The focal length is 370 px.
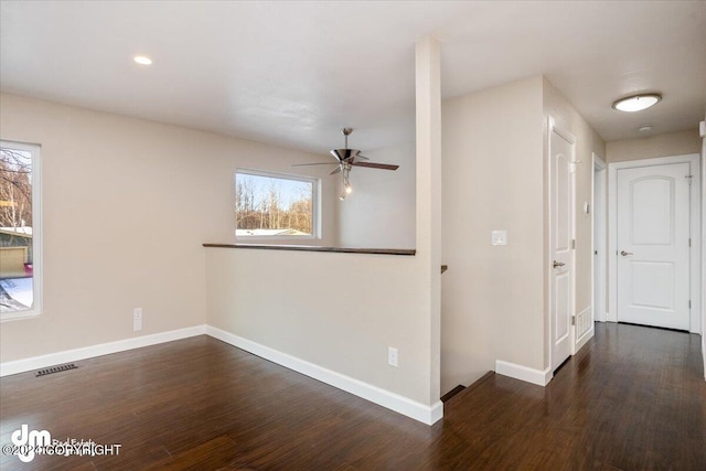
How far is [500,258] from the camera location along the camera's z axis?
9.85ft

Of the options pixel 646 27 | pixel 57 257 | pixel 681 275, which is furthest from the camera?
pixel 681 275

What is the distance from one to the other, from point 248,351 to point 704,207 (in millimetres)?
4307

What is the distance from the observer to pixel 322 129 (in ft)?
14.3

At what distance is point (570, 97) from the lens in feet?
10.8

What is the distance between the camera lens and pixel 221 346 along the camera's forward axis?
3836 millimetres

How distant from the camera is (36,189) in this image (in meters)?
3.29

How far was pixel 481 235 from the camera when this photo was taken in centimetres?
310

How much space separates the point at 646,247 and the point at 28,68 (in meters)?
6.44

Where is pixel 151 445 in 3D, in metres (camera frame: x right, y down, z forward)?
(-1.14, 1.19, 2.08)

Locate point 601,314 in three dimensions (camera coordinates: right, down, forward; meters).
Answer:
(3.30, 1.05, 4.88)

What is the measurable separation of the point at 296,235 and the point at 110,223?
2451mm

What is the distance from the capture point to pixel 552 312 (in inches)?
116

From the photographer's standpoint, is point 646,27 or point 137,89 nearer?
point 646,27

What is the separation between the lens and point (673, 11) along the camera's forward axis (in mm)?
1991

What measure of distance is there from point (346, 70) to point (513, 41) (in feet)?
3.74

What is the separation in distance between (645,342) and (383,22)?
4160mm

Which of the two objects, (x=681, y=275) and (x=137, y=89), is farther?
(x=681, y=275)

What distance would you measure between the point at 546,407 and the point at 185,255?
12.3 feet

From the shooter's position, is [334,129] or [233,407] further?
[334,129]

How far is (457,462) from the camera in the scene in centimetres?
188

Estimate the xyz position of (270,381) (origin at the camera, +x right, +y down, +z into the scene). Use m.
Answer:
(-0.66, 1.17, 2.94)

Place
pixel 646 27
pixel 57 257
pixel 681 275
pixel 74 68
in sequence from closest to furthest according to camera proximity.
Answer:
pixel 646 27 < pixel 74 68 < pixel 57 257 < pixel 681 275
